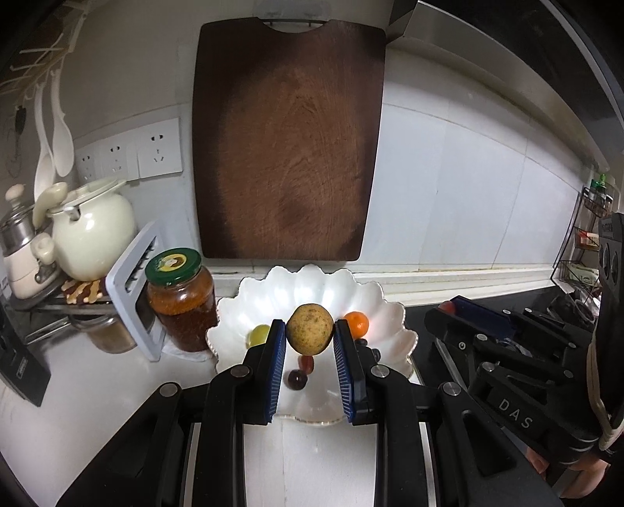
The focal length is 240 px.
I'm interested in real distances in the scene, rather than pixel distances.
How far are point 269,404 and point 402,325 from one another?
30.4cm

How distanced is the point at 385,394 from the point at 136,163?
0.442 m

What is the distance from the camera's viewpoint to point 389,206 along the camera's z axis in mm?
397

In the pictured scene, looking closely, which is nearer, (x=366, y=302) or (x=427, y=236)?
(x=366, y=302)

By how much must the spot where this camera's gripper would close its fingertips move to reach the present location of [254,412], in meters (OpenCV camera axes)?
(-0.018, 0.014, -0.064)

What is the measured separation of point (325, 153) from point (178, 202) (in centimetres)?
25.4

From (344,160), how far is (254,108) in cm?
14.8

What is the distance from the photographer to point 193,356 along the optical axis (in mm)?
323

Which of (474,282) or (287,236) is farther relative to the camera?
(474,282)

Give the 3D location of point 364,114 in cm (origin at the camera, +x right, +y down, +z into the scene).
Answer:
(7.7, -21.1, 28.2)

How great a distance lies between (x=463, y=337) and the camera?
0.388ft

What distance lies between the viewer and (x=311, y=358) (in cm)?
31.9

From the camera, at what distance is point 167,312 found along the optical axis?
0.268 meters

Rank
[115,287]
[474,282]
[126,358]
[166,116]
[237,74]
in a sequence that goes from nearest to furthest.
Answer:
[115,287]
[237,74]
[166,116]
[126,358]
[474,282]

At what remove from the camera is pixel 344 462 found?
210 mm

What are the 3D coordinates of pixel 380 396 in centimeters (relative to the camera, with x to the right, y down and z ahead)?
(2.4, 4.5, 7.1)

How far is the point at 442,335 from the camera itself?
13.3 cm

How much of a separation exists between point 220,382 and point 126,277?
0.863ft

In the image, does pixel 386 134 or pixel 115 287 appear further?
pixel 386 134

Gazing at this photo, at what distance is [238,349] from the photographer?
320 millimetres

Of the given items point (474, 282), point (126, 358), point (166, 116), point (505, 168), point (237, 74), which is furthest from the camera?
point (474, 282)

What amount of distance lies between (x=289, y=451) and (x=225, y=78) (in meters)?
0.484

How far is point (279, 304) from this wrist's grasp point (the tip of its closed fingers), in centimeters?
28.5

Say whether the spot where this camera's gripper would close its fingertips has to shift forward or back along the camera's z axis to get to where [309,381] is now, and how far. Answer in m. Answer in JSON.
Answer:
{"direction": "forward", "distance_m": 0.172}

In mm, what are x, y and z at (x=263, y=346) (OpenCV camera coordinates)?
(-20, 35, 99)

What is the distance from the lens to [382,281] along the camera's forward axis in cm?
46.8

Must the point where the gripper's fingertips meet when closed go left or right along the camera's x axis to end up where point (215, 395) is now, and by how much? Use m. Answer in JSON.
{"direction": "left", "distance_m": 0.030}
